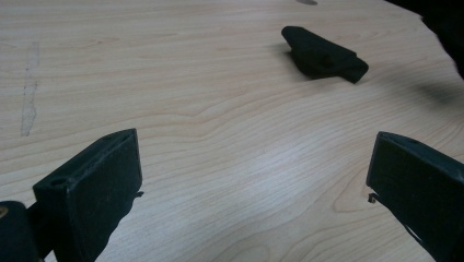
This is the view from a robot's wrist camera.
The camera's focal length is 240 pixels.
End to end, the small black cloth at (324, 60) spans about 3.6 inches.
